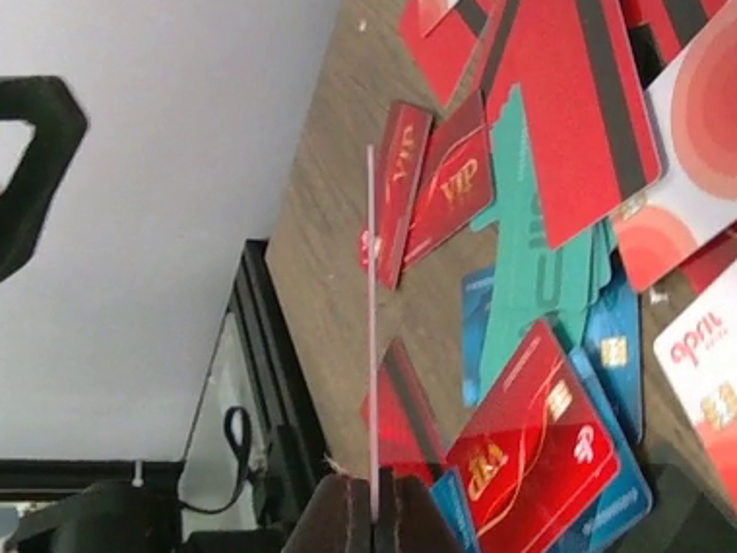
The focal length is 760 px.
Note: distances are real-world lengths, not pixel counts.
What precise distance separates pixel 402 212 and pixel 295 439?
0.622ft

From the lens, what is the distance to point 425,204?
35.8 cm

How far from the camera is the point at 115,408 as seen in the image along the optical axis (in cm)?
74.2

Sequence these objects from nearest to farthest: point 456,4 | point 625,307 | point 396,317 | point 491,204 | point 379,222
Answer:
point 625,307 → point 491,204 → point 456,4 → point 396,317 → point 379,222

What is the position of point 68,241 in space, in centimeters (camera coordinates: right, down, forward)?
(-24.8, -2.9, 62.0)

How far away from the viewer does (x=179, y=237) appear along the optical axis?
650 millimetres

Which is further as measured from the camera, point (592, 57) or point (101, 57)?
point (101, 57)

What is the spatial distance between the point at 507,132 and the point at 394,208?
0.103m

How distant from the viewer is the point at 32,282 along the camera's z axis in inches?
24.90

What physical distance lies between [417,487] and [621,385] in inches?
6.34

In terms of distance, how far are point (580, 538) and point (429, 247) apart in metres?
0.151

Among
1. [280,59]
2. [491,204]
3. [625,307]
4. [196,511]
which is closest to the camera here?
[625,307]

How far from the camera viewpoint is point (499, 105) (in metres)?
0.304

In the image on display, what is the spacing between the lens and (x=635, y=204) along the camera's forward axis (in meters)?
0.228

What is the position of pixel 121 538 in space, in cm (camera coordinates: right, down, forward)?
(-12.3, 13.0, 37.9)

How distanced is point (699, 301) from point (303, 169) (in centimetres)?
36.6

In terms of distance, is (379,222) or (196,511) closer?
(379,222)

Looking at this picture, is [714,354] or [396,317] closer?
[714,354]

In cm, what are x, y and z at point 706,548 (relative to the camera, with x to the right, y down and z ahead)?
(8.7, 7.0, 19.8)

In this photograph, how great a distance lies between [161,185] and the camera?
2.018 ft

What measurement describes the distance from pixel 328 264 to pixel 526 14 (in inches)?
8.56

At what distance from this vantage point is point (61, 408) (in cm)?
72.1

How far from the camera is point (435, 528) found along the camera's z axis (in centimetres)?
7.7
